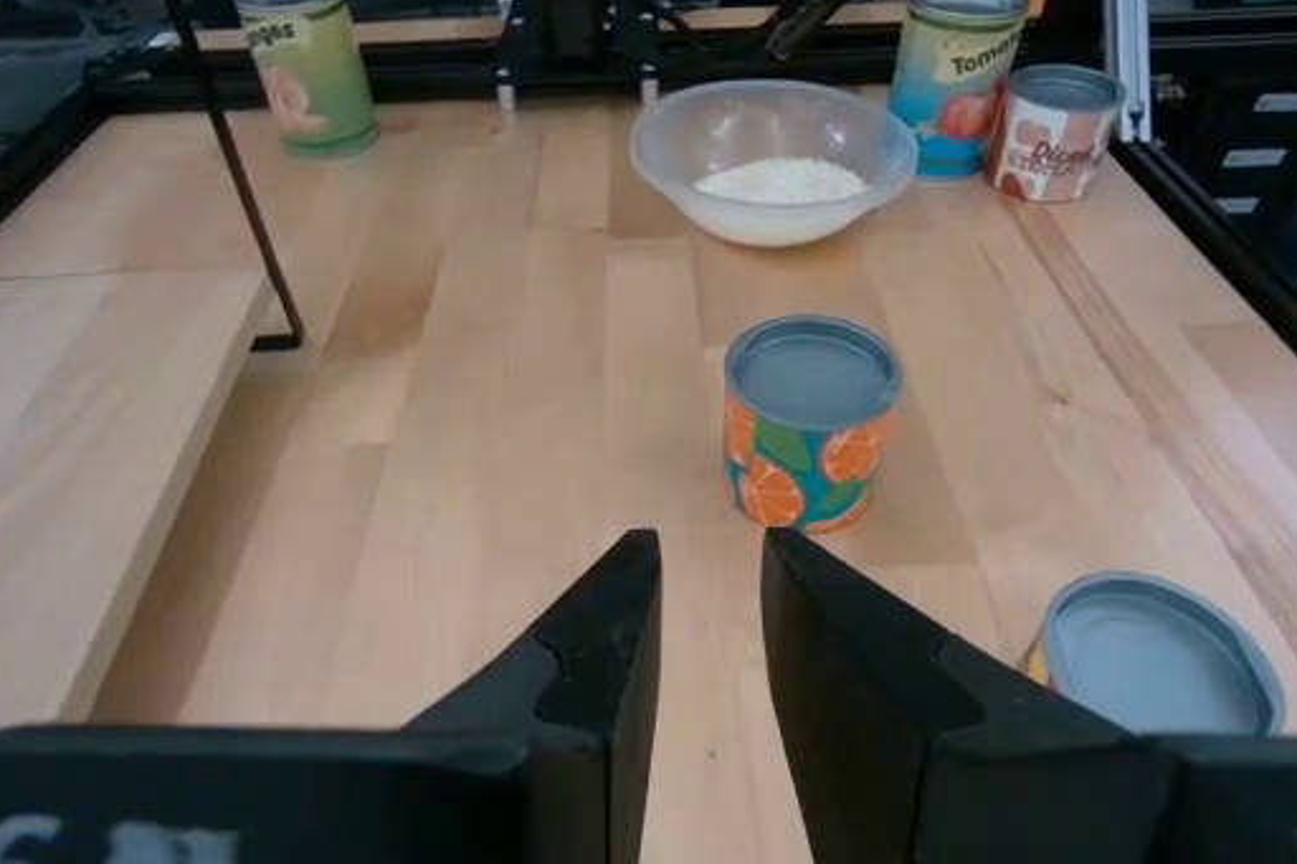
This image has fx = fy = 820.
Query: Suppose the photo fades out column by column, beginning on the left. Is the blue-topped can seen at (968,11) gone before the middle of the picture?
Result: no
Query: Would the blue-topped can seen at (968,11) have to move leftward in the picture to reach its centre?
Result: yes
